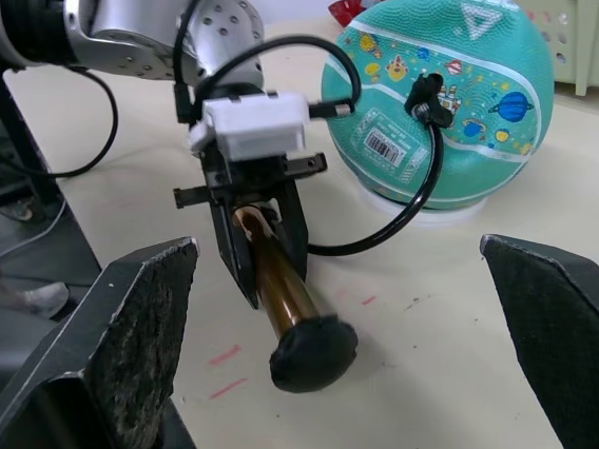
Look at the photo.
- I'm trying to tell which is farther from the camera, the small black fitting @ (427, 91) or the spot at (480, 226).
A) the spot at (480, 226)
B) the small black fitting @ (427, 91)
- A
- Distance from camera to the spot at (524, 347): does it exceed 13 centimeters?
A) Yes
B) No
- B
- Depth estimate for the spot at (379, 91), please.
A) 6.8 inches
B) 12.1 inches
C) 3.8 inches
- B
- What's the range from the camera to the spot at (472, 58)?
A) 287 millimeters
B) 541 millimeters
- A
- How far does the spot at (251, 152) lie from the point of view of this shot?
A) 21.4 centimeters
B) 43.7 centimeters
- A
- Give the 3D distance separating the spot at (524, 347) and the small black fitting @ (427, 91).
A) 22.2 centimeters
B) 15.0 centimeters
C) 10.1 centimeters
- A
